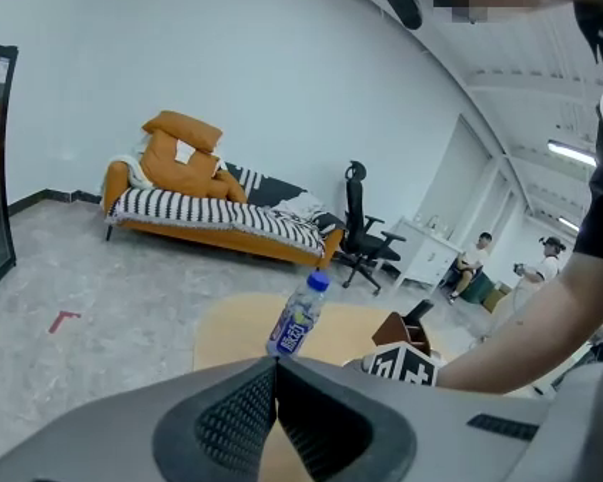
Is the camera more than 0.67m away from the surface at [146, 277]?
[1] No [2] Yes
2
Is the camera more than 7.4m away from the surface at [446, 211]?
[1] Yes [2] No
2
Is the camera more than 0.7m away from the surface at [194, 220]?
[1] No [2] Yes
2
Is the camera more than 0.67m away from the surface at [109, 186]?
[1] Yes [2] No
1
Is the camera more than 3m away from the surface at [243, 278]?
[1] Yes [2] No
2
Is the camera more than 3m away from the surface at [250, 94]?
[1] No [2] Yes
1
